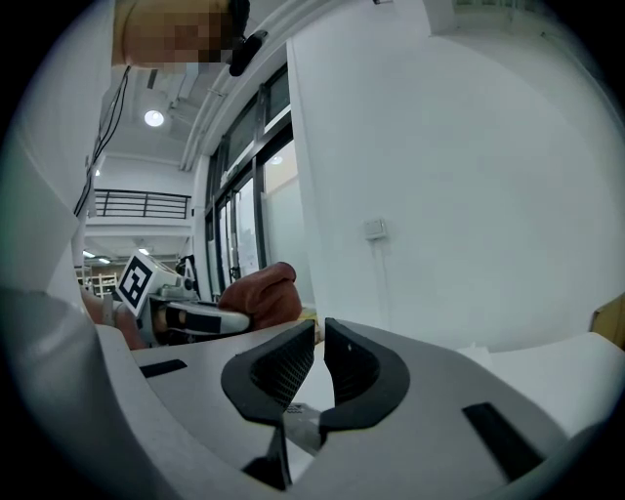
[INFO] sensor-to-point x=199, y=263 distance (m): 2.52
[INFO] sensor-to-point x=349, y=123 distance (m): 0.64
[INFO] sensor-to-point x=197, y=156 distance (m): 2.61
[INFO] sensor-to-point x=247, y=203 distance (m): 1.70
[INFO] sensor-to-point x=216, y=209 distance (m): 2.30
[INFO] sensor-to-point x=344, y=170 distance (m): 0.67
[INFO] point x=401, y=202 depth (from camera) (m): 0.53
